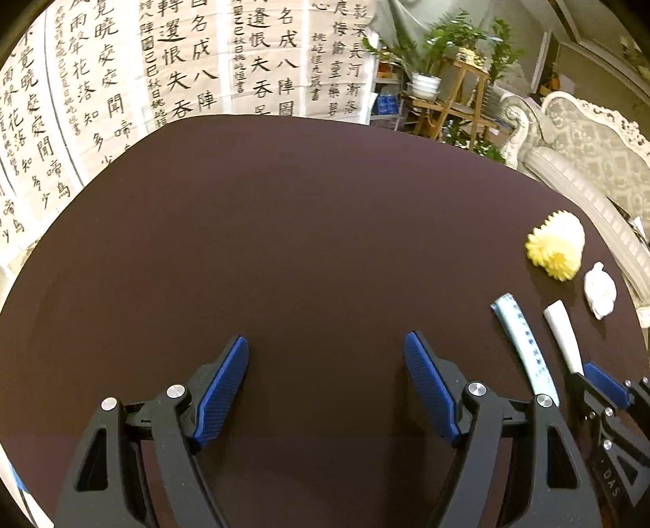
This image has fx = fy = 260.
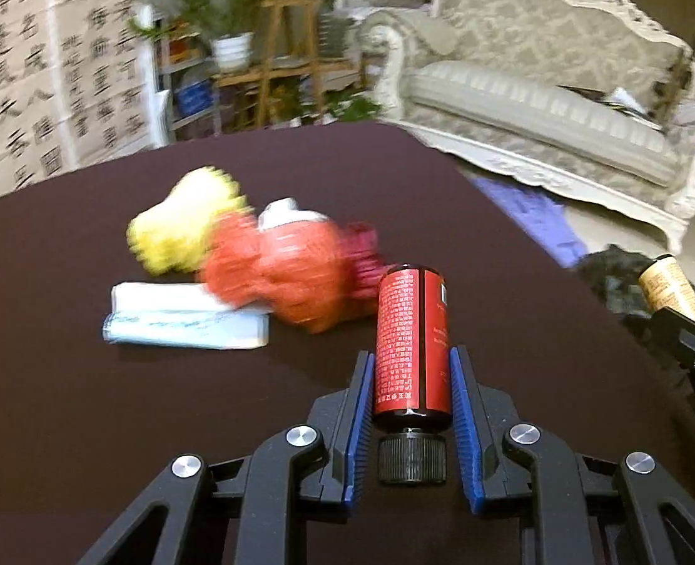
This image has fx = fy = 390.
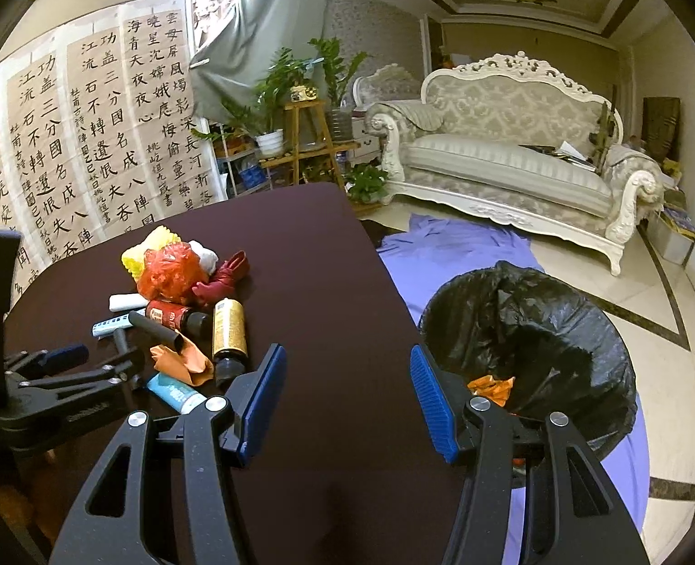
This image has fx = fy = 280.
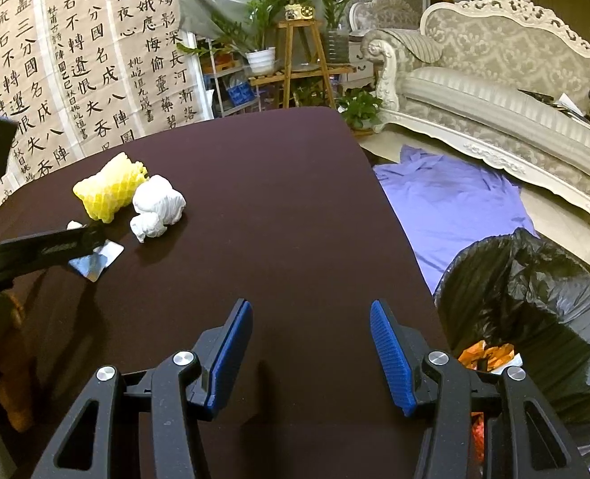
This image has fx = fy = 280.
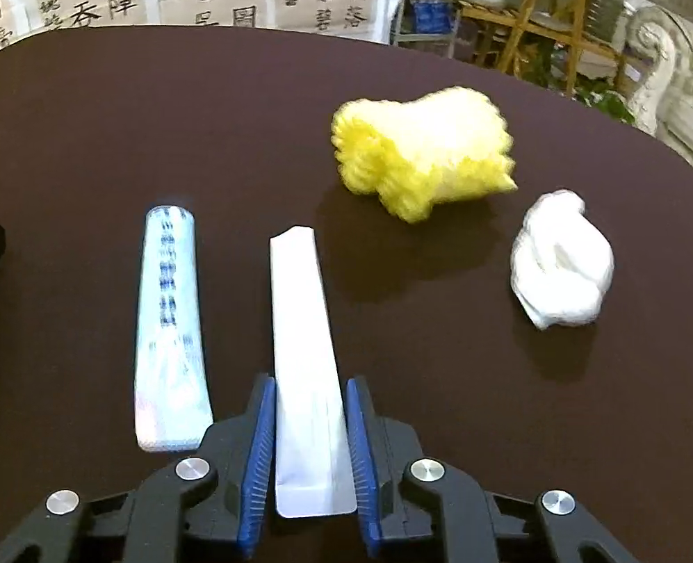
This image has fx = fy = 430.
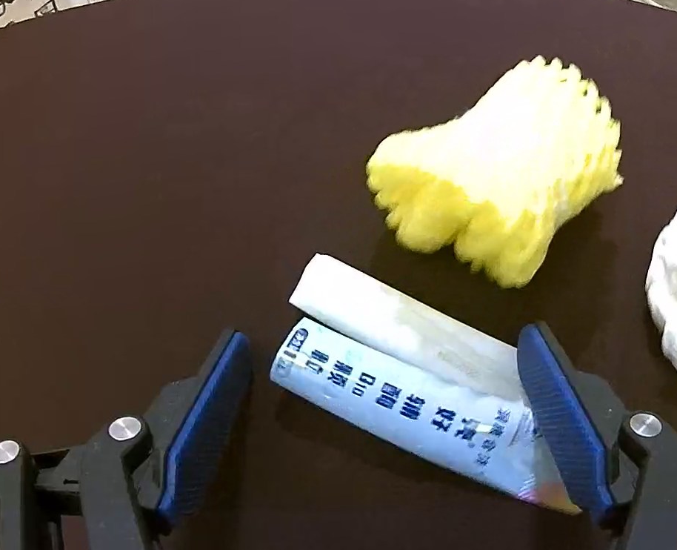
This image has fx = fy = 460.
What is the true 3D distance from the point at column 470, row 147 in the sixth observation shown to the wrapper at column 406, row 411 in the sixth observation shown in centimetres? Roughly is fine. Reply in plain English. Measured in 3D, the distance from the point at column 470, row 147 in the sixth observation shown to the wrapper at column 406, row 411 in the sixth observation shown is 7 cm.
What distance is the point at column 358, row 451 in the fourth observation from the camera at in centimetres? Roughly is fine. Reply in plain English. In camera coordinates, the point at column 358, row 451 in the fourth observation has a depth of 9 cm.
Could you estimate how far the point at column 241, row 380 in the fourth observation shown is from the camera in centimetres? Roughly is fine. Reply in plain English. The distance from the camera to the point at column 241, row 380 in the fourth observation shown is 12 cm.
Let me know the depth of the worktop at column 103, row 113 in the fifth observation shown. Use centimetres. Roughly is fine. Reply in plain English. The distance between the lens and the worktop at column 103, row 113 in the fifth observation shown is 23 cm.
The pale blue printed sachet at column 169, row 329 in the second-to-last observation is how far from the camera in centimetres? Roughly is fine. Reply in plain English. The pale blue printed sachet at column 169, row 329 in the second-to-last observation has a depth from the camera of 13 cm.
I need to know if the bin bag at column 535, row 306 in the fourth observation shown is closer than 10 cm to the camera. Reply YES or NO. NO
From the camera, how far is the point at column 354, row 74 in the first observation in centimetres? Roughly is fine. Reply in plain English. The point at column 354, row 74 in the first observation is at a depth of 87 cm.
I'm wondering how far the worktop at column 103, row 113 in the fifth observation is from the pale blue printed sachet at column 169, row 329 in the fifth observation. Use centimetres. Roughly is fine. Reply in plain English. The segment joining the pale blue printed sachet at column 169, row 329 in the fifth observation and the worktop at column 103, row 113 in the fifth observation has a length of 19 cm.
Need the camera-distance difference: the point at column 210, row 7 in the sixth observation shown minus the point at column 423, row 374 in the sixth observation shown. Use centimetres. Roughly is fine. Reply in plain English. From the viewpoint, the point at column 210, row 7 in the sixth observation shown is farther than the point at column 423, row 374 in the sixth observation shown by approximately 13 cm.
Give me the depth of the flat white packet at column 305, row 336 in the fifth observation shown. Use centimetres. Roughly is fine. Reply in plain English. From the look of it, the flat white packet at column 305, row 336 in the fifth observation shown is 13 cm from the camera.
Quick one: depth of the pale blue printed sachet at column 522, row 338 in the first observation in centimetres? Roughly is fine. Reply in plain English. The pale blue printed sachet at column 522, row 338 in the first observation lies at roughly 12 cm from the camera.
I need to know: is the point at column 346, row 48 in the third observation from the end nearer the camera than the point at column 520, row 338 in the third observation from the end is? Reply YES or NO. NO
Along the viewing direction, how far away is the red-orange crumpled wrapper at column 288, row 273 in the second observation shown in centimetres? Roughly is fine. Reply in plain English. Measured from the camera, the red-orange crumpled wrapper at column 288, row 273 in the second observation shown is 18 cm away.
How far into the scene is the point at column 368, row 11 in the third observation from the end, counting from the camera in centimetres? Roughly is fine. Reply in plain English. The range from the camera to the point at column 368, row 11 in the third observation from the end is 217 cm.
